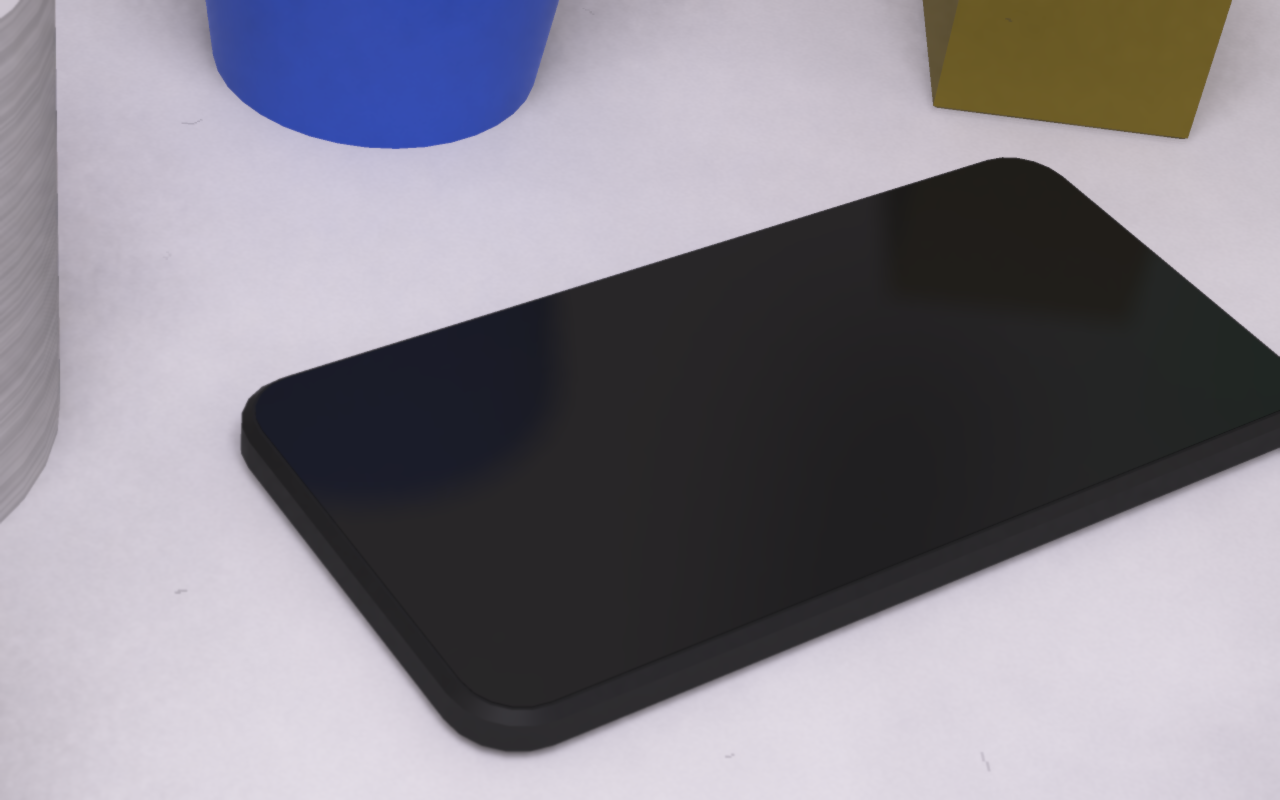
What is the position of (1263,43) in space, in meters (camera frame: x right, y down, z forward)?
(0.124, -0.071, 0.524)

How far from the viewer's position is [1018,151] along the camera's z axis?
0.483 metres

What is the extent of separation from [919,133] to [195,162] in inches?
5.18

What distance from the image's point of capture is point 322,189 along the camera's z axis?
0.446m

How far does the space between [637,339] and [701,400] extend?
0.017m

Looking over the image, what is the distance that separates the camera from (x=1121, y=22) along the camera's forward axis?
18.77 inches

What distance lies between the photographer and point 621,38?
1.623 feet

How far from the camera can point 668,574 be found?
0.374m

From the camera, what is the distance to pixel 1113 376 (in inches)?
16.62

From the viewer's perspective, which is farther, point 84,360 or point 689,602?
point 84,360

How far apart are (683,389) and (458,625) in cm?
6.4

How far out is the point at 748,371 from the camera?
0.411 metres

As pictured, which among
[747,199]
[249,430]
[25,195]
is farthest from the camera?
[747,199]

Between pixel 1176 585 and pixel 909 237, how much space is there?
0.080m

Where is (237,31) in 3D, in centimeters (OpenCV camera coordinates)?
(-6.9, -6.3, 45.1)

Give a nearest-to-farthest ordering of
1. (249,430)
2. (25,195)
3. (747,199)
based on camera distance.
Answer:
(25,195) → (249,430) → (747,199)

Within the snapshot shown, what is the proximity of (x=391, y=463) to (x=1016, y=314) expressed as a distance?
0.364 ft

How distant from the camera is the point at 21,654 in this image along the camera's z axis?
35.7 cm

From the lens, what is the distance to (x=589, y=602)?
1.206ft

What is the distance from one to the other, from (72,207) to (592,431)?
101mm

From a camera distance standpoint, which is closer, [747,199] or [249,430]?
[249,430]

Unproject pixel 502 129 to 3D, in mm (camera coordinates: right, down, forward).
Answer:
(-24, -48, 467)
